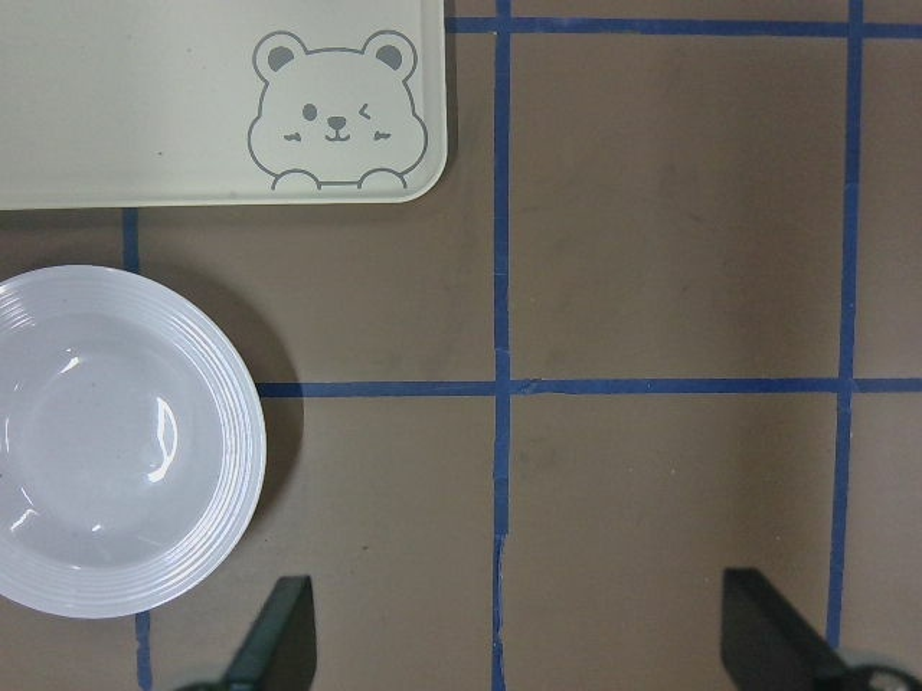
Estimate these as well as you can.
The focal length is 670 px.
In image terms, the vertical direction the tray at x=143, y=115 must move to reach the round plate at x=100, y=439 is down.
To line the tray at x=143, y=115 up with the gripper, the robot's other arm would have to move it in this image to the right.
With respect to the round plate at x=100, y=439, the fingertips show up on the right side of the frame.
